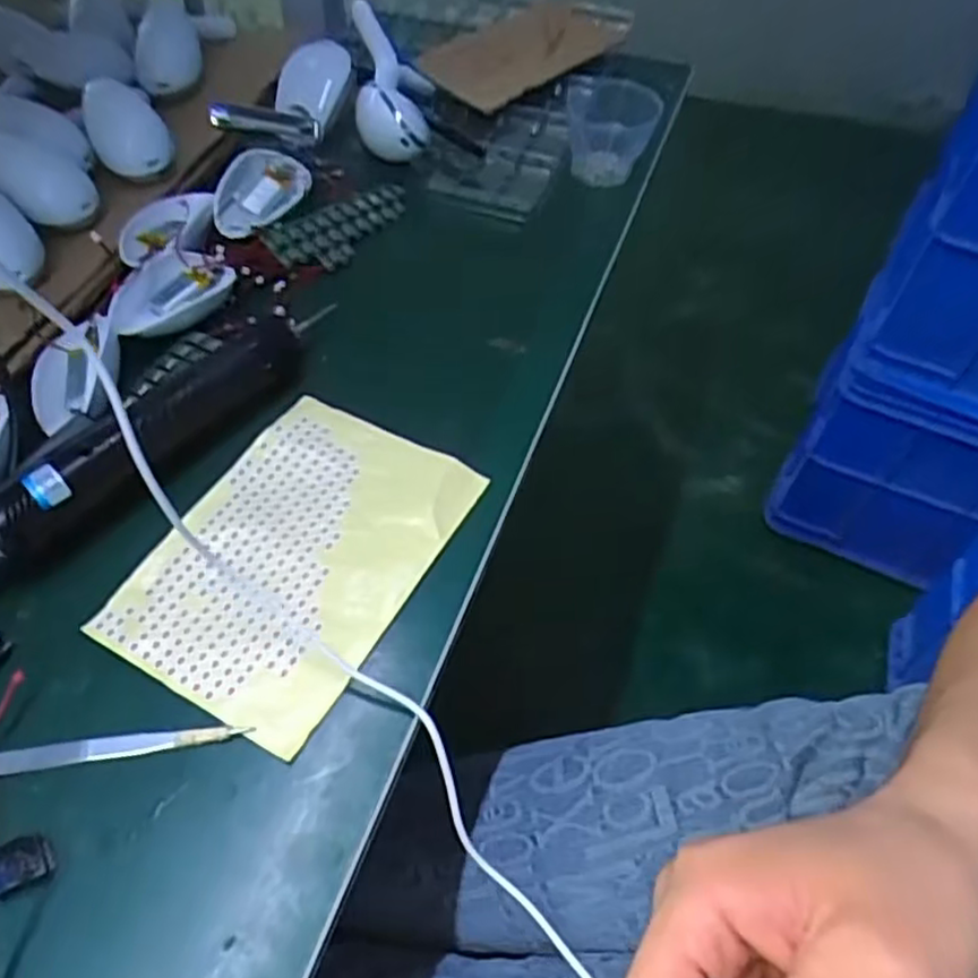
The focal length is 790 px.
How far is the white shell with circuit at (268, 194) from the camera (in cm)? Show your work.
Edge pixels: (215, 190), (310, 190)
True size ≈ 6.5 cm
Size in pixels = 310 − 215 = 95 px
Depth = focal length × true size ÷ size in pixels = 790 × 6.5 ÷ 95 = 54.1 cm
